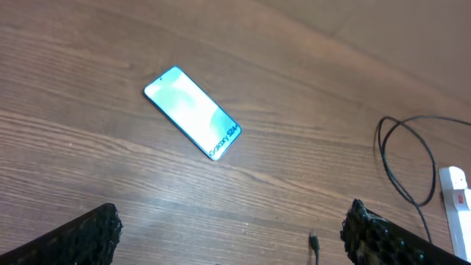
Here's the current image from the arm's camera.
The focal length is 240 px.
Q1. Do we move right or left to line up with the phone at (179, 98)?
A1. Left

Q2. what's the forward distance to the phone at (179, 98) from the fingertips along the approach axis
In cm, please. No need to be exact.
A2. 29 centimetres

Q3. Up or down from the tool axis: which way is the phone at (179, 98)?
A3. Down

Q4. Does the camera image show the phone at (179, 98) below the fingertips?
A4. No

